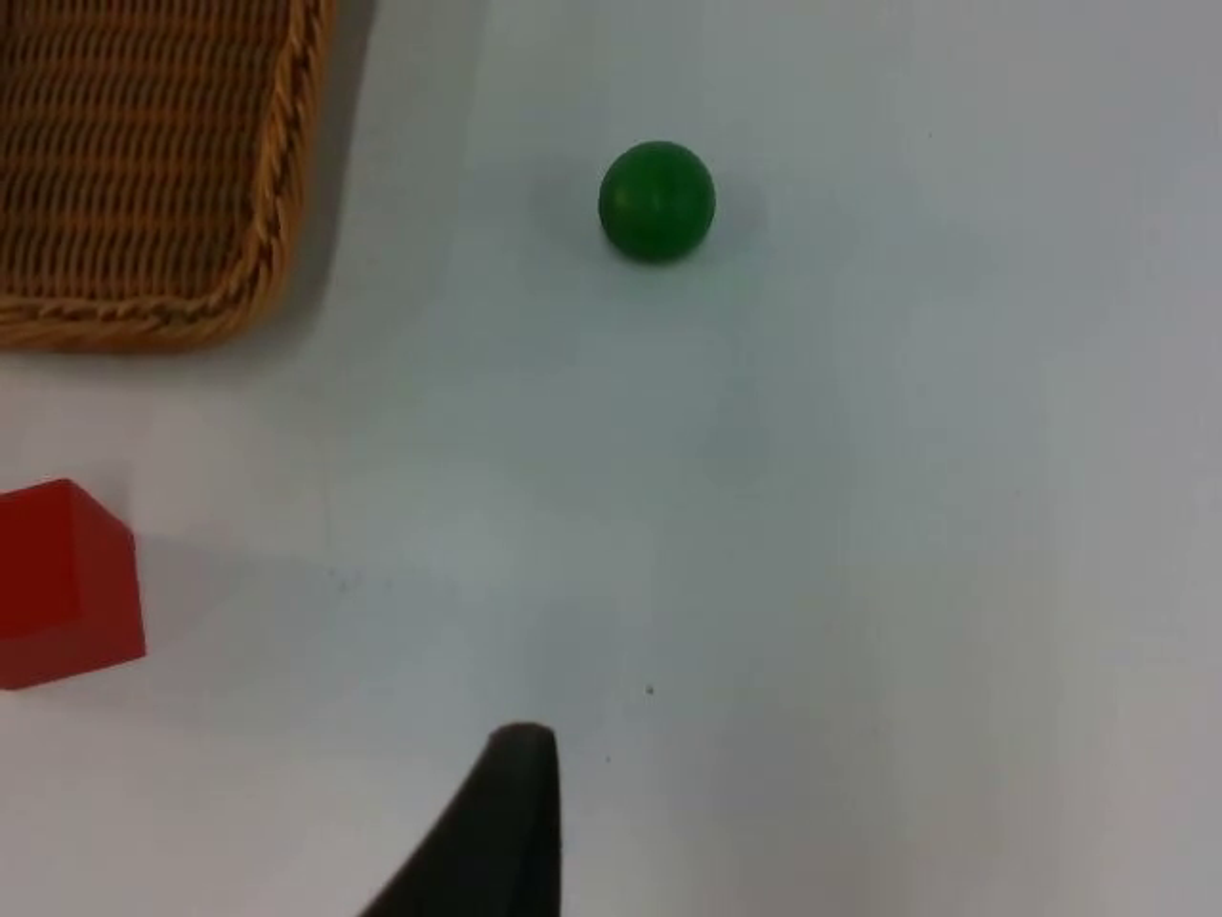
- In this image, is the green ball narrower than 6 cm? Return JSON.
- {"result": true}
